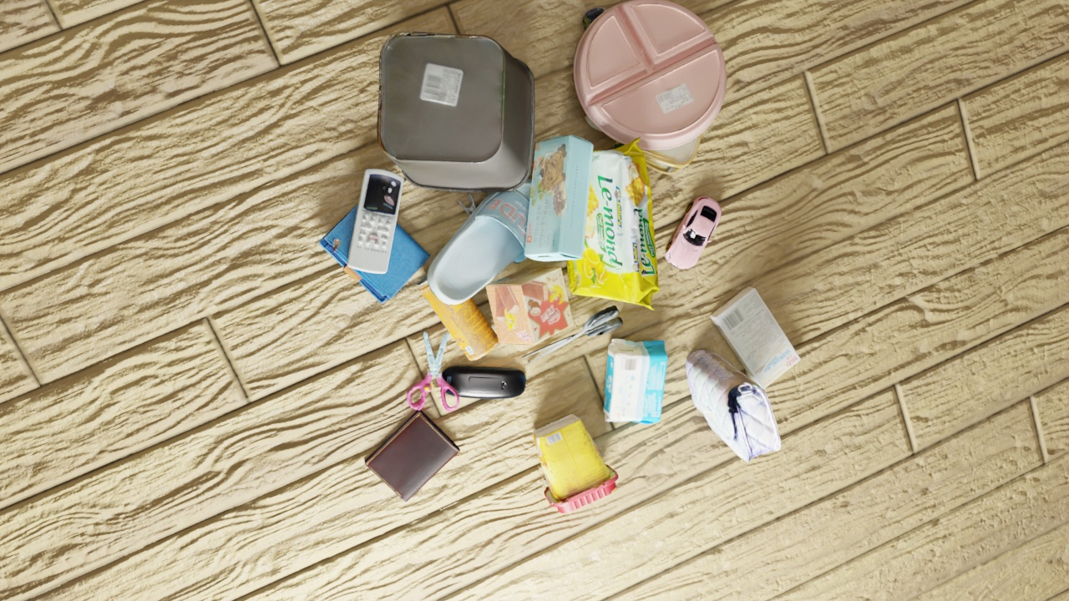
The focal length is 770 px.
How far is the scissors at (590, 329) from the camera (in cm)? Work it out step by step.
Edge pixels: (521, 357), (619, 313)
True span across the line of sight ≈ 16.9 cm
Span in pixels = sqrt((619 - 521)^2 + (357 - 313)^2) = 107 px
Distance = focal length * true span / span in pixels = 770 * 16.9 / 107 = 121.6 cm
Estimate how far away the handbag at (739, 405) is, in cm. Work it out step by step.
Edge pixels: (686, 358), (779, 450)
True span across the line of sight ≈ 20.4 cm
Span in pixels = sqrt((779 - 686)^2 + (450 - 358)^2) = 131 px
Distance = focal length * true span / span in pixels = 770 * 20.4 / 131 = 119.9 cm
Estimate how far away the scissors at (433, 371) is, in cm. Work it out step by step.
Edge pixels: (447, 333), (447, 411)
True span across the line of sight ≈ 12.2 cm
Span in pixels = 411 - 333 = 78 px
Distance = focal length * true span / span in pixels = 770 * 12.2 / 78 = 120.4 cm
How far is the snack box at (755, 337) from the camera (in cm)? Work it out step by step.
Edge pixels: (730, 298), (781, 375)
True span across the line of sight ≈ 15.4 cm
Span in pixels = sqrt((781 - 730)^2 + (375 - 298)^2) = 92 px
Distance = focal length * true span / span in pixels = 770 * 15.4 / 92 = 128.9 cm
